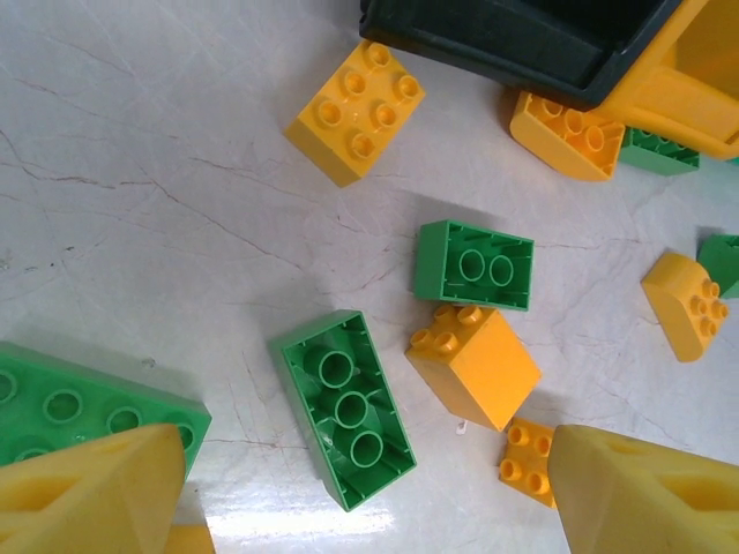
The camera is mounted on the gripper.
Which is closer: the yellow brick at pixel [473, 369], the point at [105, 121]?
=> The point at [105, 121].
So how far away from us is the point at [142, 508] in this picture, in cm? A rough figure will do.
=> Roughly 8 centimeters.
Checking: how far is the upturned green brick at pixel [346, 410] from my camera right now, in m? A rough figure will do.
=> Roughly 0.16 meters.
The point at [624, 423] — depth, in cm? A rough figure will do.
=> Roughly 26 centimeters.
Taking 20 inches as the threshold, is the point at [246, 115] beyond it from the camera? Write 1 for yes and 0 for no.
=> 0
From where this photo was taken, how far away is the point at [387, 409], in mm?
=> Roughly 169 millimeters.
